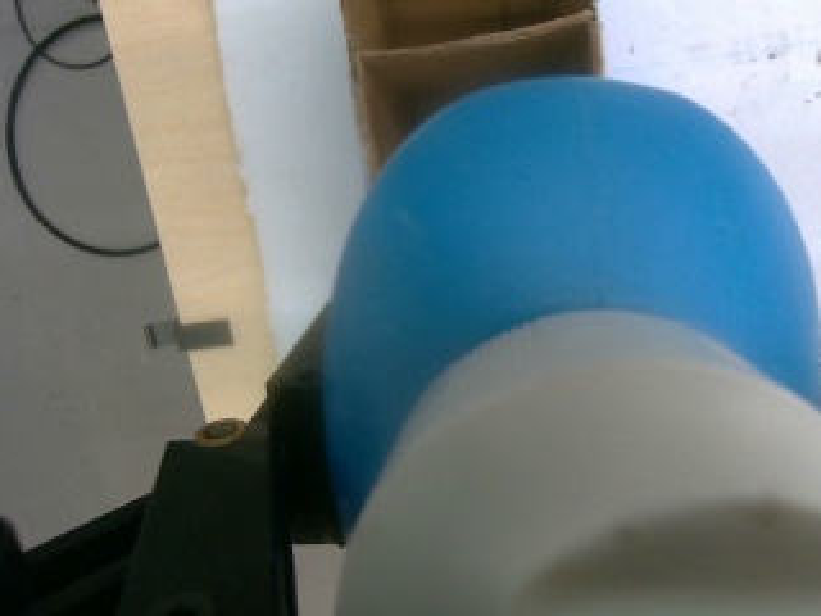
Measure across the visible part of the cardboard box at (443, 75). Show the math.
Real size: about 9.6 cm
Opposite edges: (354, 89), (597, 53)
Size in the image = sqrt((597 - 354)^2 + (89 - 53)^2) = 246 px
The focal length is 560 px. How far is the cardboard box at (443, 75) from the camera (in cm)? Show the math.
Depth = focal length * real size / size in the image = 560 * 9.6 / 246 = 21.9 cm
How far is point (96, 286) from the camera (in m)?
0.966
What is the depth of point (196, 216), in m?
0.397
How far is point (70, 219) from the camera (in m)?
0.942
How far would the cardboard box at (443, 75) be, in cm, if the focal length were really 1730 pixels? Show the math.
Depth = focal length * real size / size in the image = 1730 * 9.6 / 246 = 67.5 cm
